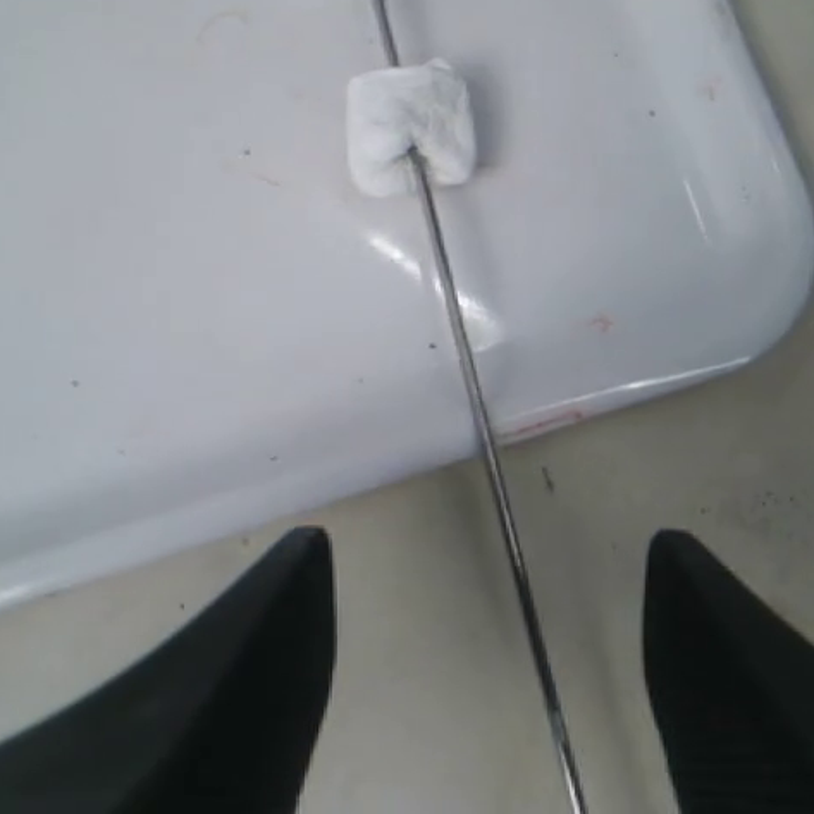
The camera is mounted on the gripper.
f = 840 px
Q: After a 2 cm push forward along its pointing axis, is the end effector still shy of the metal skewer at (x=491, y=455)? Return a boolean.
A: True
